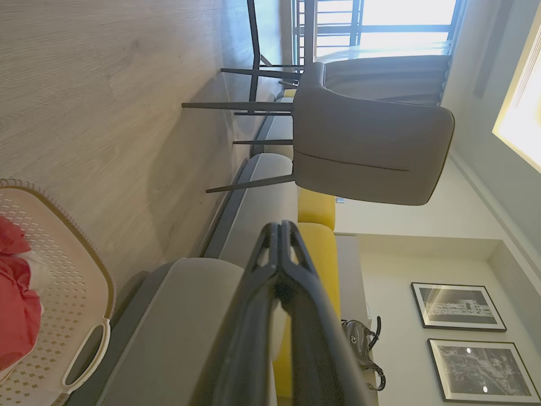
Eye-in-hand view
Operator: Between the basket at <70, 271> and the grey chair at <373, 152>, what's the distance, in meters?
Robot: 0.887 m
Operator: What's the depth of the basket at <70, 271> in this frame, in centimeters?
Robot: 47.7 cm
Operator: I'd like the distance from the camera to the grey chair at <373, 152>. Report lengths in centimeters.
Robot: 93.8 cm
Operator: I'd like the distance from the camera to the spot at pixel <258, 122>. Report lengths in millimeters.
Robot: 2148 mm
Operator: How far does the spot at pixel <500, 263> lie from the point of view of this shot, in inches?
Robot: 90.6 in
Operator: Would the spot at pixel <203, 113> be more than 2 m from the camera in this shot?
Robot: No
